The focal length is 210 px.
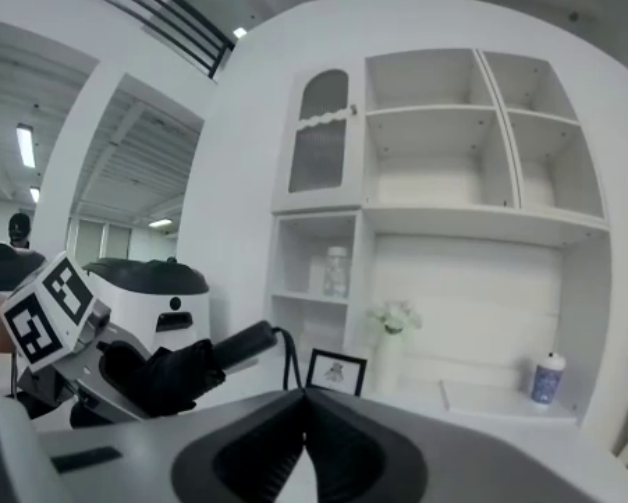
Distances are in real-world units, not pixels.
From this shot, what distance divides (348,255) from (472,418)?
0.559 meters

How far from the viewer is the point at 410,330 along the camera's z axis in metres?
0.658

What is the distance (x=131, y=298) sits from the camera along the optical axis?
0.581 m

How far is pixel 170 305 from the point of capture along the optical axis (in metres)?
0.702

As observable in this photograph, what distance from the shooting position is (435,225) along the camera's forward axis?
1.933 feet

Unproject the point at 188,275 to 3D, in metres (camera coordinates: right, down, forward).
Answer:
(-0.542, 0.089, 0.820)

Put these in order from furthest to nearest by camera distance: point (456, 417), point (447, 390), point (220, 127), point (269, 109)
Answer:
point (220, 127) → point (269, 109) → point (447, 390) → point (456, 417)

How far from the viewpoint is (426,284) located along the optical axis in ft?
2.194

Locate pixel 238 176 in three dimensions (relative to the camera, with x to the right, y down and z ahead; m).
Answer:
(-0.447, -0.463, 1.216)

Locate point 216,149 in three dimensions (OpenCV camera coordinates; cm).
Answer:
(-70.3, -76.5, 142.0)

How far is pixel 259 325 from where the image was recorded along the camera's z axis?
0.195 m

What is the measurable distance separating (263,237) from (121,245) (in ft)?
20.743

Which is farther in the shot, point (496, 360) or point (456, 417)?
point (496, 360)

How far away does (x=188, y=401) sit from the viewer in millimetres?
160

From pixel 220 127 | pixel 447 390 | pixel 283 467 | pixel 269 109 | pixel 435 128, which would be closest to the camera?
pixel 283 467

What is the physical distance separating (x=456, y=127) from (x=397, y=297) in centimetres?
60.5

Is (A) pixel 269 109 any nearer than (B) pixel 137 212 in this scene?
Yes

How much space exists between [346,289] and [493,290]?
503mm

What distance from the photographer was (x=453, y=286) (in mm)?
628

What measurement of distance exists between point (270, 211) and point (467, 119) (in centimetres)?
68.7

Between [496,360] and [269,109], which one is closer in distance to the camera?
[496,360]

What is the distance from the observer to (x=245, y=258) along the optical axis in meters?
1.067

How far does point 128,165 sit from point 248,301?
11.310 ft
